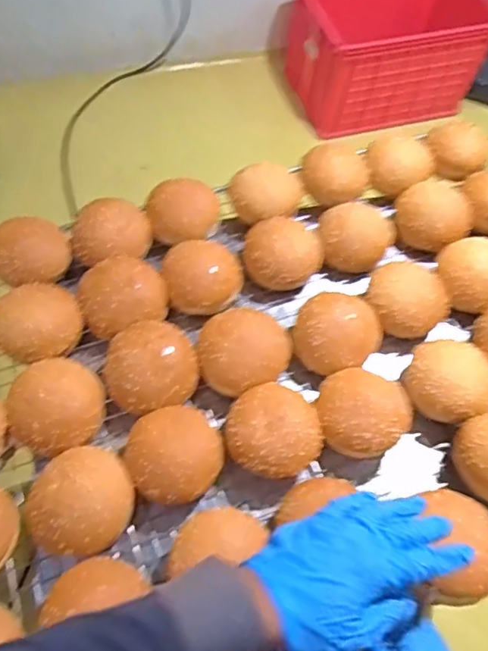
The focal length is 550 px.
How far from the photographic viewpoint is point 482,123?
2.13 metres

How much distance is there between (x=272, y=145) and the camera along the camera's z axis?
7.527ft

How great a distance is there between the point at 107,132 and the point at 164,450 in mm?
1697

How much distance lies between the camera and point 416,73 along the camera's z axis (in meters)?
1.87

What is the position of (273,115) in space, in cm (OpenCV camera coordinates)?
(12.2, -85.7, 224.2)

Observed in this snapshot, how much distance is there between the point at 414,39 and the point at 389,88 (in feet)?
0.53

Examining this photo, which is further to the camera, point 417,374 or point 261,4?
point 261,4

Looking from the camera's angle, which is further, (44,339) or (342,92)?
(342,92)

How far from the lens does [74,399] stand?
56.1 centimetres

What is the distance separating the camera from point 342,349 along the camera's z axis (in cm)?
63.2

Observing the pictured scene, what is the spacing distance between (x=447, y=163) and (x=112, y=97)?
153.7 cm

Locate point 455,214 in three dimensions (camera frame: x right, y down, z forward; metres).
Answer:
(0.271, -0.143, 0.714)

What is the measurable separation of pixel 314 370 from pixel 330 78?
151.9cm

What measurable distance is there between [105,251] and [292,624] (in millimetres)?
450

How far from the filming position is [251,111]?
2.21 metres

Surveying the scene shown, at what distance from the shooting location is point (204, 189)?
73.0 centimetres

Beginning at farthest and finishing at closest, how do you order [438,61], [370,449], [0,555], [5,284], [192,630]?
[438,61] > [5,284] > [370,449] > [0,555] > [192,630]

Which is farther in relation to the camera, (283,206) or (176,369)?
(283,206)

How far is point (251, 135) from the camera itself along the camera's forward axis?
224.9 cm

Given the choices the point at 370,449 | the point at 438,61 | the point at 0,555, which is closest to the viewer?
the point at 0,555

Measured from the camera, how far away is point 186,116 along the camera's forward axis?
6.937 feet

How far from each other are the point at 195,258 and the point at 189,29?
62.65 inches

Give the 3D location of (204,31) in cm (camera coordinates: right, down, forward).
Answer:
(-14.3, -105.5, 195.6)
